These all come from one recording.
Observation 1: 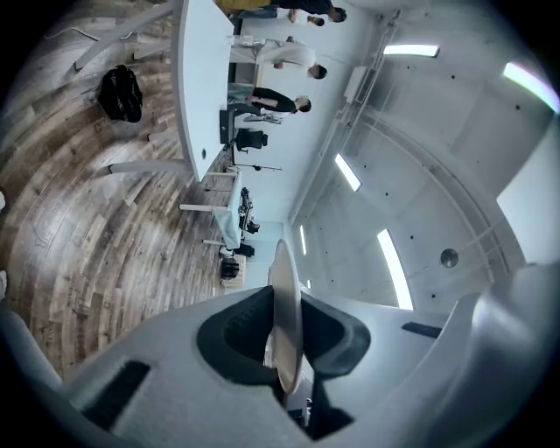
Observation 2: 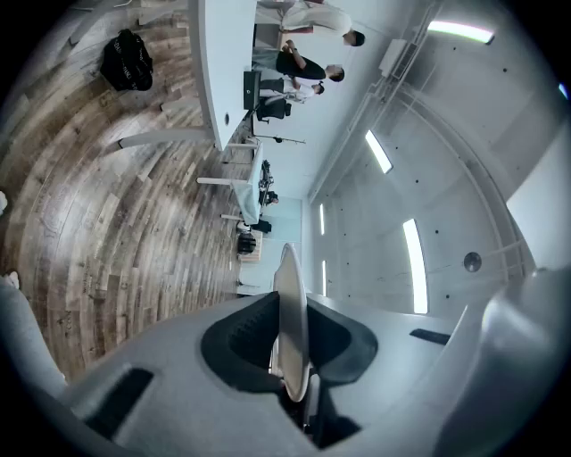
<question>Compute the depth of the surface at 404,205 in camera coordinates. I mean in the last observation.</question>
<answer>It's 2.19 metres away.</answer>
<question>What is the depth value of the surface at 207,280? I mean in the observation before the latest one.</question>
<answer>It's 2.54 metres away.</answer>
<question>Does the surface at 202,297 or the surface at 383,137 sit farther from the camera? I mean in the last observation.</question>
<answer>The surface at 383,137, I'd say.</answer>
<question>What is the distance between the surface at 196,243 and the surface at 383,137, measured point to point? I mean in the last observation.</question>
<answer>Somewhere around 4.58 metres.</answer>
